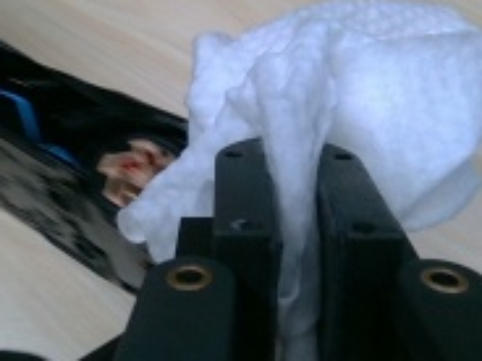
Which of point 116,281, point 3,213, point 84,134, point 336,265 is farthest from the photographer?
point 3,213

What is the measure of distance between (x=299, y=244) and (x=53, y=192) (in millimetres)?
79

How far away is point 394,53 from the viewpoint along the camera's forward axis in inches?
4.27

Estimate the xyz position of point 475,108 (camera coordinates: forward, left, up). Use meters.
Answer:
(0.110, -0.045, 0.014)

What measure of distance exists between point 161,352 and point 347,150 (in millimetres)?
57

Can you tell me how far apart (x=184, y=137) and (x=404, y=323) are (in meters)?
0.069

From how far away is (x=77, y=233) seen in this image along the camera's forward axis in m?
0.157

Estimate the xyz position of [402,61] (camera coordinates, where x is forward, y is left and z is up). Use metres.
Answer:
(0.108, -0.031, 0.023)

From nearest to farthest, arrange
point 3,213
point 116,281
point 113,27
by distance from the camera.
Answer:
point 116,281, point 3,213, point 113,27

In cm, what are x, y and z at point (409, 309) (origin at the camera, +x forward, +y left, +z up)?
(6.5, -1.9, -1.4)

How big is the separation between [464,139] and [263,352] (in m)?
0.058

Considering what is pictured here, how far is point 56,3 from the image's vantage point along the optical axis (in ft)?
0.797

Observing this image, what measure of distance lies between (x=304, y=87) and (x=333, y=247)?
30 millimetres

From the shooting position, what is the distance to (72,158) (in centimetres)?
12.4

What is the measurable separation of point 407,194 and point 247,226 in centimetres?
4.2

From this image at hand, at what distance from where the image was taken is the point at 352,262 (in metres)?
0.073

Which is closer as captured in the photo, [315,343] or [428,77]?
[315,343]

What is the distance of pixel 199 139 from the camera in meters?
0.105

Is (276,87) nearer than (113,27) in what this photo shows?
Yes

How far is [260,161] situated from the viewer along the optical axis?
0.301 feet

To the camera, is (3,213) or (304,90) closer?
(304,90)

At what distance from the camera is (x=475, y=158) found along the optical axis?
0.649ft

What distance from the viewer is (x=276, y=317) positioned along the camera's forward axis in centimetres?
7.6
